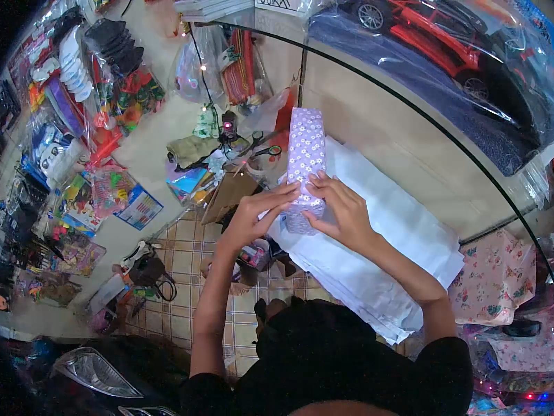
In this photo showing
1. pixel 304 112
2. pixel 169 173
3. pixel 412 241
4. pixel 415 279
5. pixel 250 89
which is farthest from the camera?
pixel 169 173

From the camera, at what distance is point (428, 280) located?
329 millimetres

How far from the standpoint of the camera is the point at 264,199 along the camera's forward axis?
0.33 m

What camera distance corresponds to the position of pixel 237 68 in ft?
1.71

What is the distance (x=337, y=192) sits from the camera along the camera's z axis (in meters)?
0.31

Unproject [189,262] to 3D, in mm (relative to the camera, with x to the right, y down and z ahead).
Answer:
(-660, 398, 1451)

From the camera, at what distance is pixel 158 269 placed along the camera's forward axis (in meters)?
1.40

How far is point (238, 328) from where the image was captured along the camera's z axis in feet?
4.33

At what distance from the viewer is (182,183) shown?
3.379 feet

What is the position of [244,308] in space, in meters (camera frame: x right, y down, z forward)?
(-0.235, 0.692, 1.345)

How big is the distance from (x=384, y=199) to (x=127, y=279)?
1756mm

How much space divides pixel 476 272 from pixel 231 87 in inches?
34.56

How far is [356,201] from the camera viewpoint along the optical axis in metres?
0.32

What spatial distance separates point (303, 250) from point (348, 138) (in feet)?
1.10

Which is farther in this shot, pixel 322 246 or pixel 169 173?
pixel 169 173

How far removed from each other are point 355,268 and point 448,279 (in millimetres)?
287

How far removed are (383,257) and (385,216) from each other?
7.92 inches

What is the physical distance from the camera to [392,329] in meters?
0.39

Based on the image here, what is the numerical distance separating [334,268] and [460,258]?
0.38m

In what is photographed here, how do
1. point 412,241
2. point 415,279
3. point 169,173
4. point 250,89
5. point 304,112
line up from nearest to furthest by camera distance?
point 415,279
point 304,112
point 412,241
point 250,89
point 169,173

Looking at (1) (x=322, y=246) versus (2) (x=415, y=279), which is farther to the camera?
(1) (x=322, y=246)

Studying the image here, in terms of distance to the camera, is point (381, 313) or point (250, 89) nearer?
point (381, 313)

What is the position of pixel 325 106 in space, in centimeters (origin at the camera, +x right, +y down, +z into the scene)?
(13.2, -28.8, 54.1)
